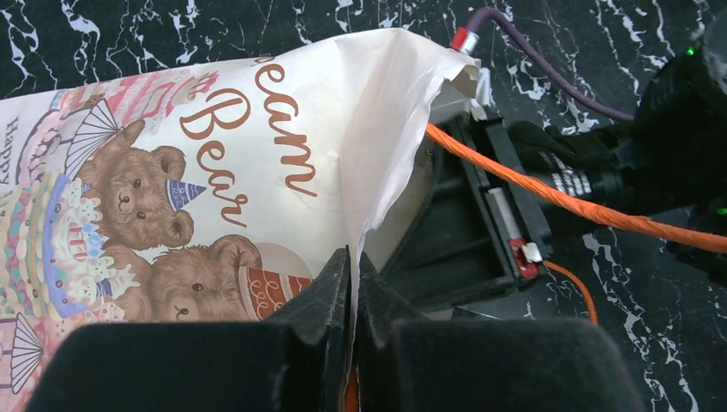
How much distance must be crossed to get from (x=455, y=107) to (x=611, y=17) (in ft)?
0.905

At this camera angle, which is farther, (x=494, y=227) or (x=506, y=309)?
(x=506, y=309)

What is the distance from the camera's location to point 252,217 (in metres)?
0.156

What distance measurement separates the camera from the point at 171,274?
0.170 metres

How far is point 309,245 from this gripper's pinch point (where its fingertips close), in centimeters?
1.8

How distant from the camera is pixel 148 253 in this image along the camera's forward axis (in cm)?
17.4

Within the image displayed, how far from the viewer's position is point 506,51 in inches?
13.51

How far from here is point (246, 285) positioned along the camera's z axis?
0.160 metres

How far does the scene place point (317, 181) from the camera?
0.487ft

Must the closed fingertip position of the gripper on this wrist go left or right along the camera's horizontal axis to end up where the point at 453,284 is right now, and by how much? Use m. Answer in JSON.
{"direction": "right", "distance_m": 0.052}

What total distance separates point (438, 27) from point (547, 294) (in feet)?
0.845

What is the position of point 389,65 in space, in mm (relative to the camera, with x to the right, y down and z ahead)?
(12, -54, 139)

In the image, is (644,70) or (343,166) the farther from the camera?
(644,70)

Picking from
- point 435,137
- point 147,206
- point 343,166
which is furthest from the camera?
point 435,137

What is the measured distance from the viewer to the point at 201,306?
0.165 metres

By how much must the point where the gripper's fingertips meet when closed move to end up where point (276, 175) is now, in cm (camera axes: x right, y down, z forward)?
(-3.1, -3.3, 0.2)

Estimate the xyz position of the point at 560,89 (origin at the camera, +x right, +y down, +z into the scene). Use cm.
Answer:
(18.6, -11.0, 33.6)

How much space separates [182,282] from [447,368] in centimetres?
16.5

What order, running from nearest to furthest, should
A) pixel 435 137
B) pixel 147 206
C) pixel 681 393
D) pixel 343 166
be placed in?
pixel 343 166 < pixel 147 206 < pixel 435 137 < pixel 681 393

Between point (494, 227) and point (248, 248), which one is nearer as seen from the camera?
point (248, 248)

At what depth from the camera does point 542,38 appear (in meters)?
0.347

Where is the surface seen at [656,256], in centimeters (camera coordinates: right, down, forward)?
(24.8, 3.9, 30.3)

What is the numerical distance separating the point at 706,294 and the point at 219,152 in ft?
1.251

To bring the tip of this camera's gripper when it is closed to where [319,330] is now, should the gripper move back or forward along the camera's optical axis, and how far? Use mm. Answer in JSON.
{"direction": "back", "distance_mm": 81}

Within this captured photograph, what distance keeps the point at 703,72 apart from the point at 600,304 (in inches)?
8.32

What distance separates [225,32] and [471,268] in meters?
0.306

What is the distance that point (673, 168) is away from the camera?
0.171m
